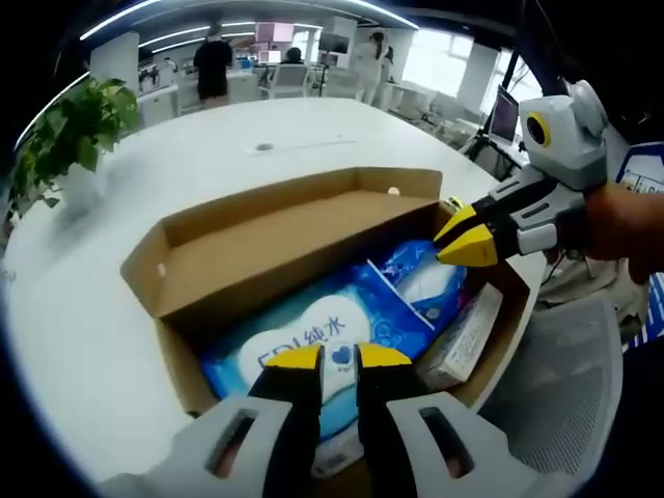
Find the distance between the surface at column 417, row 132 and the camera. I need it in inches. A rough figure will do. 30 inches.
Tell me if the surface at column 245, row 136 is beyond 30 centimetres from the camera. Yep.
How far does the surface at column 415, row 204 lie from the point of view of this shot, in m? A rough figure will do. Roughly 0.23 metres.
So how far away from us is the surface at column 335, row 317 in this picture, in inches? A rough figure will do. That's 7 inches.
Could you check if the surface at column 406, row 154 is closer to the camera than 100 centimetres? Yep.
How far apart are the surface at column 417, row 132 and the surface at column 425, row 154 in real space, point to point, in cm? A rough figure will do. I'd say 26 centimetres.
